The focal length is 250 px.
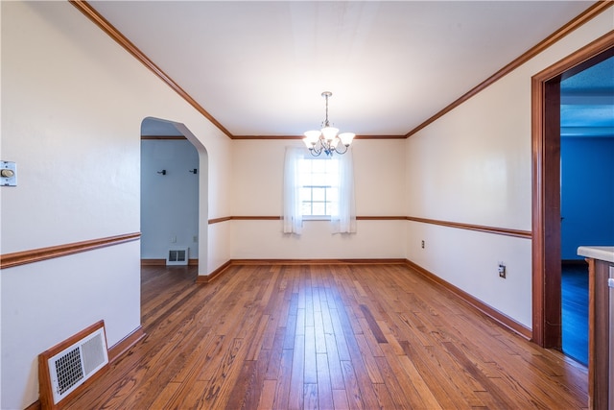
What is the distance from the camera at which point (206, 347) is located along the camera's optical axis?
2.00 metres

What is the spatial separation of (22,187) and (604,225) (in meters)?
7.24

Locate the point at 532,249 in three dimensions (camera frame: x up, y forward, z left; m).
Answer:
(-0.36, 2.07, -1.84)

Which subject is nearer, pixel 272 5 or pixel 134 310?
pixel 272 5

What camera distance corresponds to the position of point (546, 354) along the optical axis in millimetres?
1889

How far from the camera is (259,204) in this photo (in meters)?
4.74

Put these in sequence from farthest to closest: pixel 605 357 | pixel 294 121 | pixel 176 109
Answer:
pixel 294 121, pixel 176 109, pixel 605 357

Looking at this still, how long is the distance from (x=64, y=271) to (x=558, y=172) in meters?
3.48

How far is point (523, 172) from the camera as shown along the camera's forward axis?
2.17 meters

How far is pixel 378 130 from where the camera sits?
438 cm

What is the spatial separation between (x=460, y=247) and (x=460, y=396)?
6.49 feet

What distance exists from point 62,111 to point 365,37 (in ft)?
6.65

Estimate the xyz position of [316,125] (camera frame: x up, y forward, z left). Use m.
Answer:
(1.27, 4.03, -0.14)

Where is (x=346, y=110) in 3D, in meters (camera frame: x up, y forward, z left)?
(1.27, 3.41, -0.54)

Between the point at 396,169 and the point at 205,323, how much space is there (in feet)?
13.0

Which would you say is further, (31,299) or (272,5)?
(272,5)

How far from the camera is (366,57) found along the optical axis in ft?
7.02

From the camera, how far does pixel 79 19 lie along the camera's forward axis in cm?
158

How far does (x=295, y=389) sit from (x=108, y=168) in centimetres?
197

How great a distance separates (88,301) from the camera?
1.65 metres

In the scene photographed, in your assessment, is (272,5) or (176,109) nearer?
(272,5)

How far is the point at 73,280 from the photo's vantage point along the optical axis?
5.09 feet

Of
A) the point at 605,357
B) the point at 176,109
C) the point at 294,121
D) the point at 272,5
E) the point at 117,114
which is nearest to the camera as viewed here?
the point at 605,357
